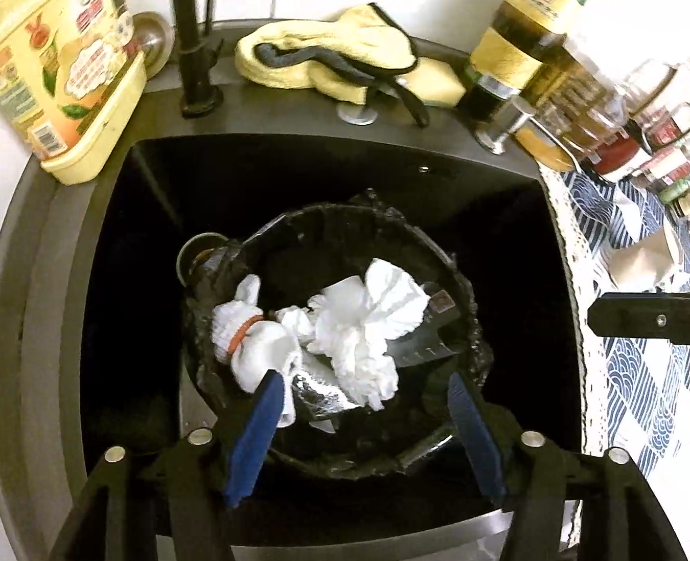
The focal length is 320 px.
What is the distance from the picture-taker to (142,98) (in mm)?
226

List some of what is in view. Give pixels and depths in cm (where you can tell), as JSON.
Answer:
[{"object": "black faucet", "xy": [191, 42]}, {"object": "orange rubber band", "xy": [235, 340]}, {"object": "black bag", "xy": [469, 312], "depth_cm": 27.1}, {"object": "blue patterned cloth", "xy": [635, 389]}, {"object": "dark sink", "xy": [112, 272], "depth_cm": 20.3}, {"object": "yellow cloth", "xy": [327, 63], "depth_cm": 22.9}]

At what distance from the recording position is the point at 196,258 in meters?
0.350

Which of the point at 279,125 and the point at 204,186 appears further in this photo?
the point at 204,186

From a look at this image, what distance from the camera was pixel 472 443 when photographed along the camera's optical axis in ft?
0.263

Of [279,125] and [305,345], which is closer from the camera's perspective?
[279,125]

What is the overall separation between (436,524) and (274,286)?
0.255m

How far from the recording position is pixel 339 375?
0.269 m

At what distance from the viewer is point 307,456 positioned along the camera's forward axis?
8.44 inches

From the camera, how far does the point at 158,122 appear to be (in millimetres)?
221

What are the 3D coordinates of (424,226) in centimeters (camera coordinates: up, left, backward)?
(6.6, -9.5, -37.0)

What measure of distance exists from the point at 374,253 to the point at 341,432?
0.181 metres

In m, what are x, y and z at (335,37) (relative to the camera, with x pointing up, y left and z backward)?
(0.215, 0.013, -0.219)

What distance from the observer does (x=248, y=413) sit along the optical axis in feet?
0.278

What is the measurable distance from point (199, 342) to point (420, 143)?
24.9 cm

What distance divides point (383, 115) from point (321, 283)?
17.7cm

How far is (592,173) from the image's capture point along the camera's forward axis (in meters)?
0.302
